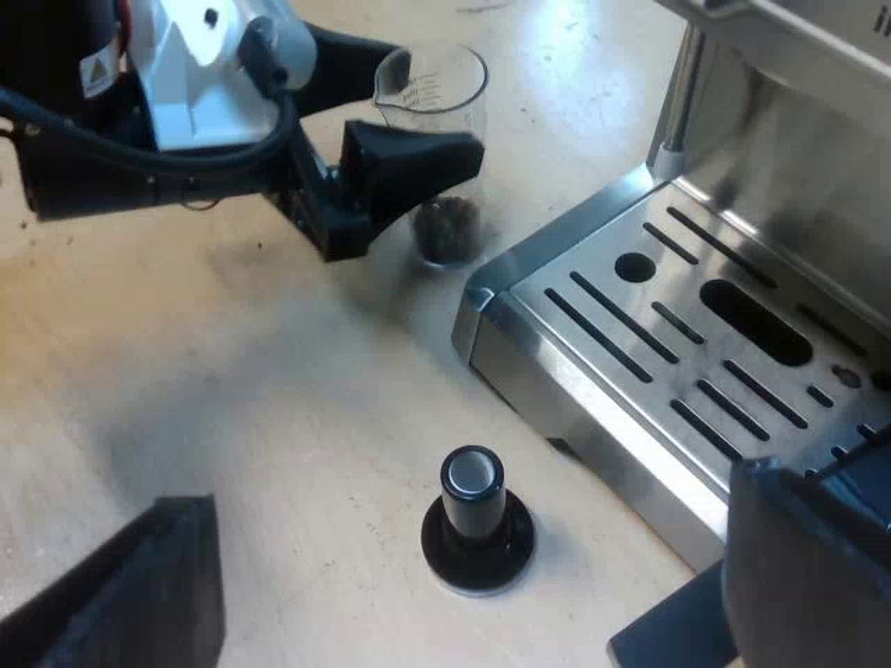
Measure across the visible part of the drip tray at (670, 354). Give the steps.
Real size ≈ 13.1 cm
Opposite edges: (594, 468), (779, 258)
Size in the image = √((779 − 594)² + (468 − 258)²) = 280 px
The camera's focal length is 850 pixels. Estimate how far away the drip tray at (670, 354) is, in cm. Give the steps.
Depth = focal length × real size ÷ size in the image = 850 × 13.1 ÷ 280 = 39.8 cm
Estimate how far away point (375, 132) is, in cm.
35.7
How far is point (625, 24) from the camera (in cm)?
59.6
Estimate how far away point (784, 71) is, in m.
0.209
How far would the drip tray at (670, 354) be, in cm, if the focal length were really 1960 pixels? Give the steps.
Depth = focal length × real size ÷ size in the image = 1960 × 13.1 ÷ 280 = 91.7 cm
